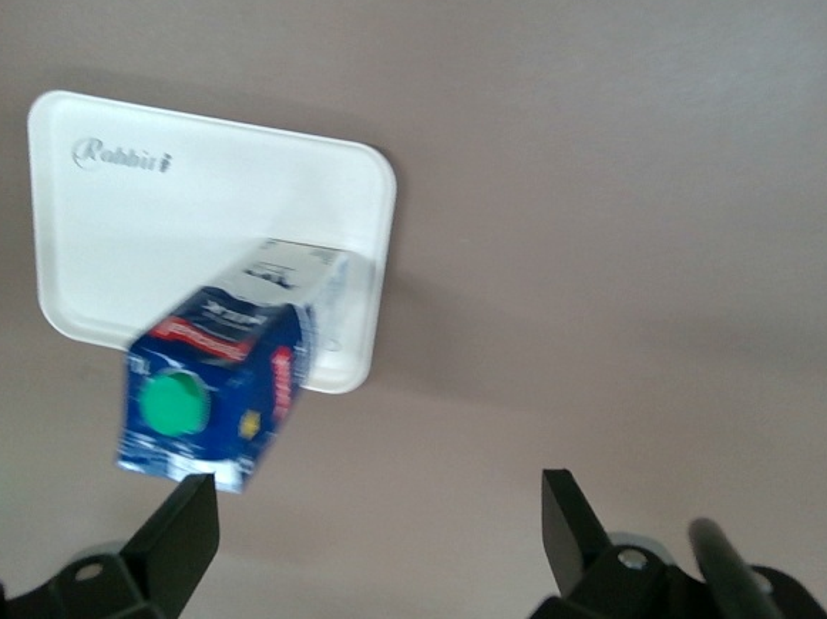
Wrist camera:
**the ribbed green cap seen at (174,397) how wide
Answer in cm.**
3.6 cm or so.

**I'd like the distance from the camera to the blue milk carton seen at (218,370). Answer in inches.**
Roughly 11.1 in.

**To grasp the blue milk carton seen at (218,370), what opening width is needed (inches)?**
I'd estimate 3.7 in.

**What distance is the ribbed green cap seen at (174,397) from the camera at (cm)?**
Around 27.2 cm.

